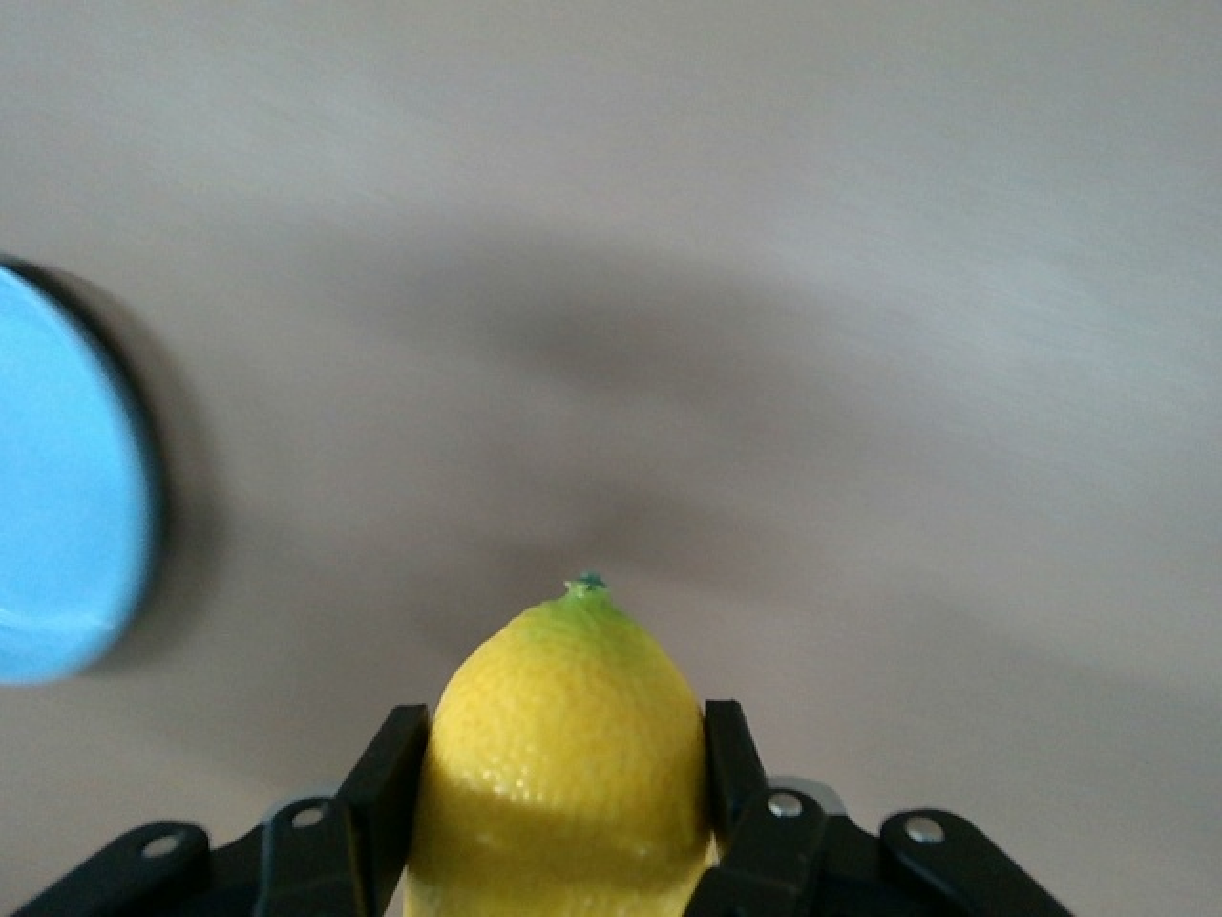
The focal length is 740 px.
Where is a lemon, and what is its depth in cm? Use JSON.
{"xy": [562, 803], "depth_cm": 12.2}
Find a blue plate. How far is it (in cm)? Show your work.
Position in the image: (79, 469)
Edges: (80, 321), (80, 669)
Span in the image = 669 - 321 = 348 px
Physical span ≈ 15.7 cm
Distance from the camera = focal length · physical span / span in the image = 740 · 15.7 / 348 = 33.4 cm
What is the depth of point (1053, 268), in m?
0.225
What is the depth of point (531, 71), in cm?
25.2
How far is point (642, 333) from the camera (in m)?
0.260
